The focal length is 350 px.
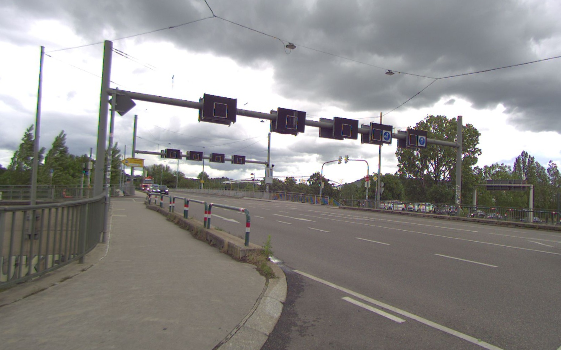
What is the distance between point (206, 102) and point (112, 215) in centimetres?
762

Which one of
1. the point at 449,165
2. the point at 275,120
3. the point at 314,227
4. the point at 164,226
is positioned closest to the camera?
the point at 164,226

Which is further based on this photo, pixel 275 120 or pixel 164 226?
pixel 275 120

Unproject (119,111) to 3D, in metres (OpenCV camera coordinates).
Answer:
(-3.61, -1.38, 8.02)

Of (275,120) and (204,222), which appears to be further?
(275,120)

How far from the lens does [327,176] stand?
5861 centimetres

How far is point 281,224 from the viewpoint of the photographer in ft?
42.6

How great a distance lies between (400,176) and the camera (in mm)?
75369

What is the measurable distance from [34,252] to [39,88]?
12.4 metres

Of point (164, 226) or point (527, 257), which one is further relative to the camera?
point (164, 226)

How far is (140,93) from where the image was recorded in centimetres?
1746

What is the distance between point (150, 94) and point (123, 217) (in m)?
7.19

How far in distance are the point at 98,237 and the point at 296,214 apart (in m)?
11.3

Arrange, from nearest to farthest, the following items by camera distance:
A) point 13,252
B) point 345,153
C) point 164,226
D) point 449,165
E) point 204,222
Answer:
point 204,222, point 164,226, point 13,252, point 345,153, point 449,165

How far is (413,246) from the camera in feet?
28.4

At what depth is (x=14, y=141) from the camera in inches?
1653

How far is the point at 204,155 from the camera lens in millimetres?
51158

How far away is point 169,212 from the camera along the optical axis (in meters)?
14.0

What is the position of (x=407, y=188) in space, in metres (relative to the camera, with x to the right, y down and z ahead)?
(27.55, 2.78, 74.63)

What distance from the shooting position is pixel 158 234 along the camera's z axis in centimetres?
898

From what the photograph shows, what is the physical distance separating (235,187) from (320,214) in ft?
166

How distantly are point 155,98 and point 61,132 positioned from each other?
27.9 m

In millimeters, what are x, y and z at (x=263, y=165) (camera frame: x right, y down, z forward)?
(-2719, -1387, 55354)
